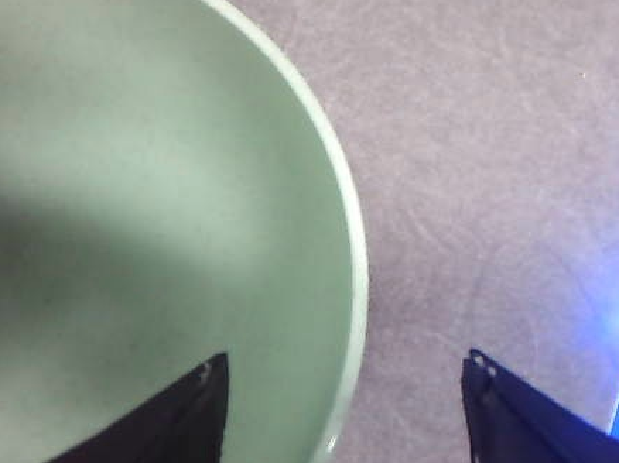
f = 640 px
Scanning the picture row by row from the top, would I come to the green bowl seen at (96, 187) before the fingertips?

Yes.

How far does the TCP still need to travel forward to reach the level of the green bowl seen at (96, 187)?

The green bowl seen at (96, 187) is 9.9 cm ahead.

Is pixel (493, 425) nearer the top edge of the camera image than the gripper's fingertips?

No.

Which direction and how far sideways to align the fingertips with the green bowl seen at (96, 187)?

My estimate is 8.6 cm to the left.

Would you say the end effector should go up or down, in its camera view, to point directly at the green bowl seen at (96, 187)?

Up from the camera's view.

